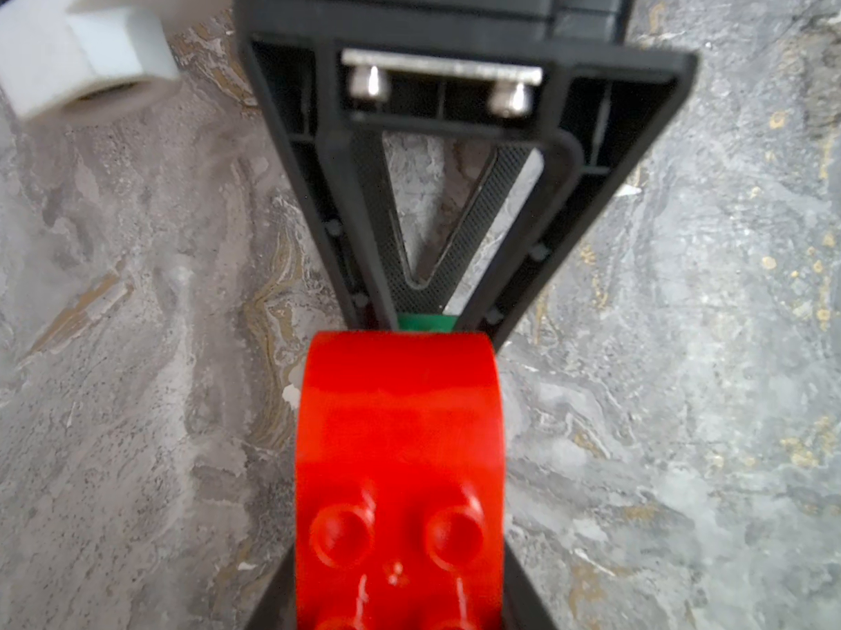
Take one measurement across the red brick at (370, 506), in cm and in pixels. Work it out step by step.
True size ≈ 3.2 cm
Edges: (295, 506), (503, 507)
Size in the image = √((503 - 295)² + (507 - 506)²) = 208 px
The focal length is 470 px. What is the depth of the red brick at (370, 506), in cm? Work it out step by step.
Distance from the camera = focal length × true size / size in the image = 470 × 3.2 / 208 = 7.2 cm
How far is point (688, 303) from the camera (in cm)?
15.8
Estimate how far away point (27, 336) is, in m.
0.186
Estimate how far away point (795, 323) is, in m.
0.154
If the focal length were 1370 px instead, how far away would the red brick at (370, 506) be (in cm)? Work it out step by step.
Distance from the camera = focal length × true size / size in the image = 1370 × 3.2 / 208 = 21.1 cm
